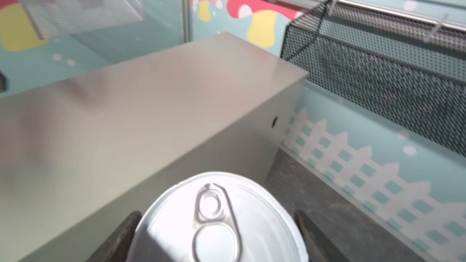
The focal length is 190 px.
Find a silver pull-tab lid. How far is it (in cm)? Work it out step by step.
Pixel: (215, 251)
Edge pixels: (192, 228), (238, 233)
Size in pixels = √((238 - 192)² + (233 - 228)²) = 46 px
True size ≈ 1.9 cm
Depth = focal length · true size / size in pixels = 190 · 1.9 / 46 = 7.8 cm
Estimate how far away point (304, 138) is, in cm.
62.7
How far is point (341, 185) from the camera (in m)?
0.589
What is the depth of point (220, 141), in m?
0.234
